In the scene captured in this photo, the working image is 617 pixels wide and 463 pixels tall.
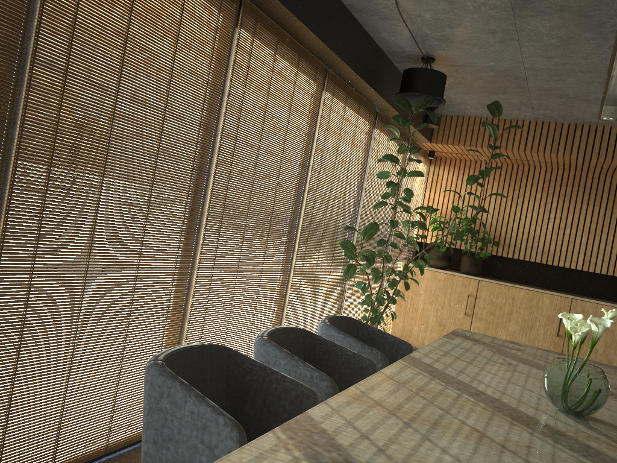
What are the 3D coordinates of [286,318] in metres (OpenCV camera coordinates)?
(-0.21, 0.83, 5.07)

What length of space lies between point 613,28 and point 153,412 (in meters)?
4.20

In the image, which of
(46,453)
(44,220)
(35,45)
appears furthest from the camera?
(46,453)

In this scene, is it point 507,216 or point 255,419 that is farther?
point 507,216

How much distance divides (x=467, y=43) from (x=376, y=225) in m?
2.03

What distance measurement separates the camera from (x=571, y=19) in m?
4.07

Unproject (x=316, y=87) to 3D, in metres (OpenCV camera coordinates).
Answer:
(0.07, -1.30, 4.83)

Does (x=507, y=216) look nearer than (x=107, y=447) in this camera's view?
No

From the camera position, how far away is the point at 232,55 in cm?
371

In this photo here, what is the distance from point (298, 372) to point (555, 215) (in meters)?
6.59

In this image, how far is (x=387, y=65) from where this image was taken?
568cm

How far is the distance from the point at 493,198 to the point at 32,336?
285 inches

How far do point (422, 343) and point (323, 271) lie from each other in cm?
317

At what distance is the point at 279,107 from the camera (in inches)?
171

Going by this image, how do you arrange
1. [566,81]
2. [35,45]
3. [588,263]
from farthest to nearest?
[588,263]
[566,81]
[35,45]

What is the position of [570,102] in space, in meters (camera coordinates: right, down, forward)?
(2.99, -1.47, 6.08)

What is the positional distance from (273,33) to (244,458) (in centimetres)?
335

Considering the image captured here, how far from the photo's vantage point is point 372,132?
628 cm

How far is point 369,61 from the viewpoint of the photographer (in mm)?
5208

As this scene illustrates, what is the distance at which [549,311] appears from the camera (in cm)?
739

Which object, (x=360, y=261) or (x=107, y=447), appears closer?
(x=107, y=447)

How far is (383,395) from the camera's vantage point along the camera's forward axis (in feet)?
7.73

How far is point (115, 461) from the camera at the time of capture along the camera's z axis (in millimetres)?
3220
